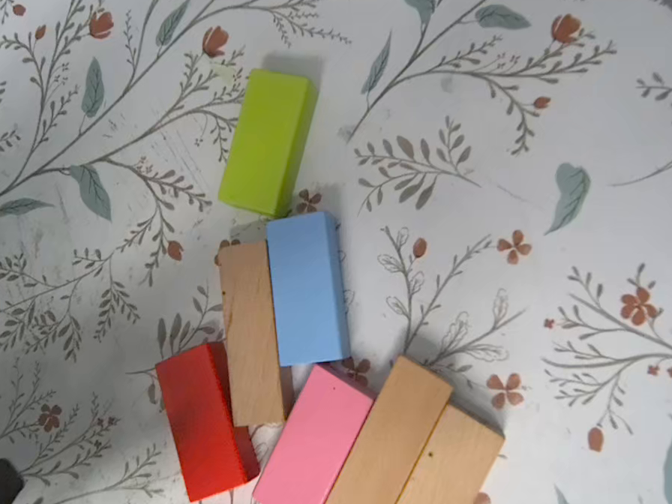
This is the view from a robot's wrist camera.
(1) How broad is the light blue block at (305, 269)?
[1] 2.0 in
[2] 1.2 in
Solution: [2] 1.2 in
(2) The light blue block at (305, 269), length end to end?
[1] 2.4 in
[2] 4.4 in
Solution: [1] 2.4 in
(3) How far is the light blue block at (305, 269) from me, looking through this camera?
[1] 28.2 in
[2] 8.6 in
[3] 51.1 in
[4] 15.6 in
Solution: [2] 8.6 in
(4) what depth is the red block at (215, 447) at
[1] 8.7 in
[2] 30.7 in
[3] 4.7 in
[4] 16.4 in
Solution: [1] 8.7 in
